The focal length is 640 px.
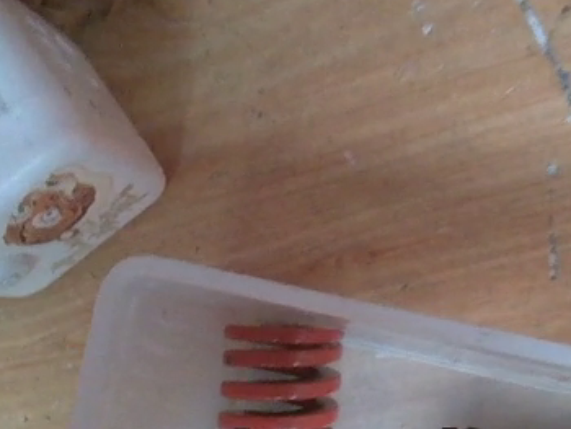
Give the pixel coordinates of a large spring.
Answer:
(281, 382)

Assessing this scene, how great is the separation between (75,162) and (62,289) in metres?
0.064

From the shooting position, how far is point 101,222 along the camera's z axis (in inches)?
6.96

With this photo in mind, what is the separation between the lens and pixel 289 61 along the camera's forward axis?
7.45 inches

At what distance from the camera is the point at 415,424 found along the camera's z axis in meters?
0.165

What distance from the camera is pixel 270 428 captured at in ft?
0.465

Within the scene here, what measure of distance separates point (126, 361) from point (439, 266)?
3.48 inches

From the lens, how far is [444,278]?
0.170 m

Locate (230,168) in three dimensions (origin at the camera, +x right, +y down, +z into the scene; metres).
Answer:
(-0.016, -0.013, 0.188)

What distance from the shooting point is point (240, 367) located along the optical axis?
15.1 centimetres

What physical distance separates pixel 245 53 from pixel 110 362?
0.358 feet

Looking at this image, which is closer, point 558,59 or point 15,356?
point 558,59

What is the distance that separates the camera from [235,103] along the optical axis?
19.1 cm

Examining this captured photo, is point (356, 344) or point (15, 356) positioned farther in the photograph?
point (15, 356)

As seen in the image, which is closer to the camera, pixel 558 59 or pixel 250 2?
pixel 558 59

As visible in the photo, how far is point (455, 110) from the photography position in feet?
0.578

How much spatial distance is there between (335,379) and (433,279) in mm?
41

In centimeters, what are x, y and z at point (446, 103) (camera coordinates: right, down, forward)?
(4.5, -3.1, 17.7)

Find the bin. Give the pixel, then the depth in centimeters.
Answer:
[137,325], 12.2 centimeters
